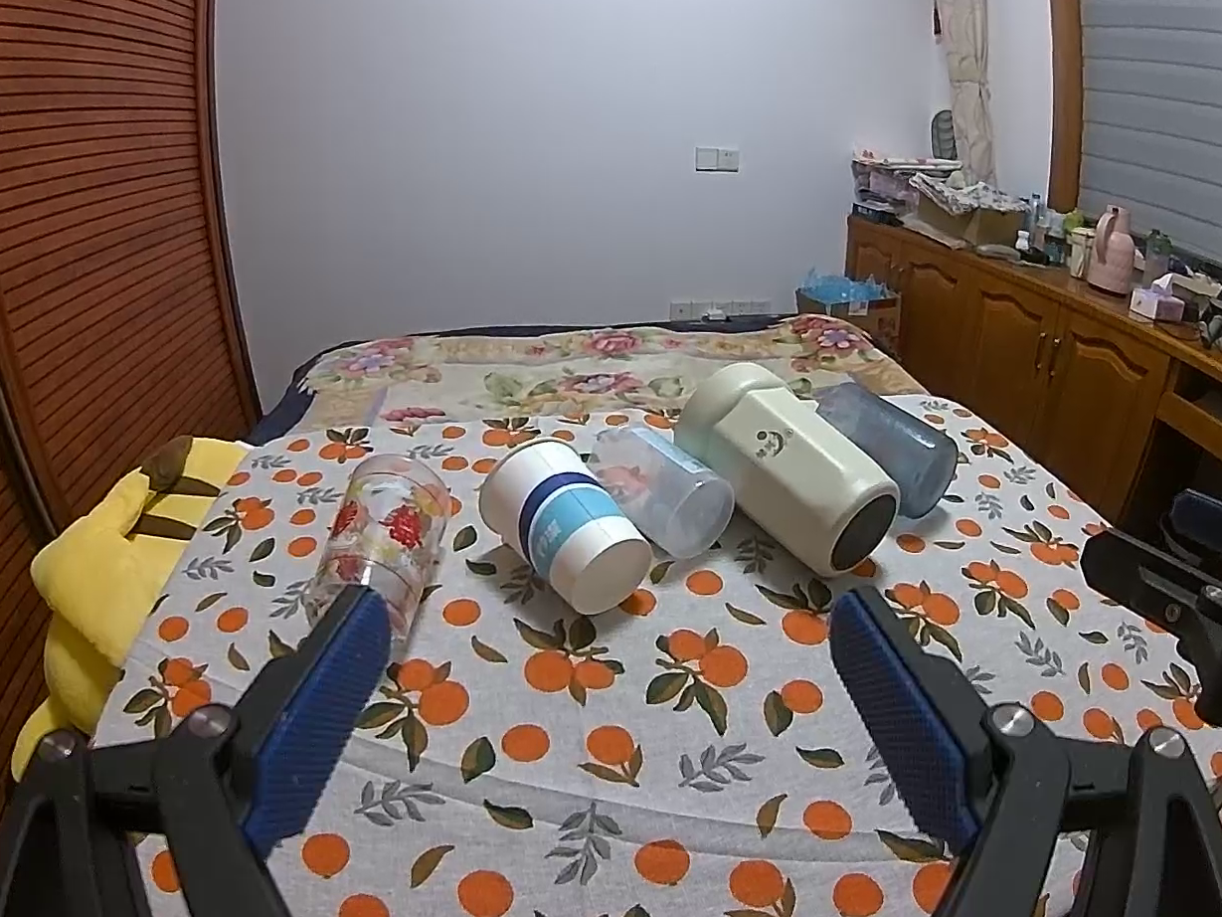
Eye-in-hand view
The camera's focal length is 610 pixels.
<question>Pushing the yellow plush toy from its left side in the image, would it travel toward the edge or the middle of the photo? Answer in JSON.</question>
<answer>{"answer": "the middle"}</answer>
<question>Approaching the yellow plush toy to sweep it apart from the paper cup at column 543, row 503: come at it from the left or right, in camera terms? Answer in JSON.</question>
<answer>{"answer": "right"}</answer>
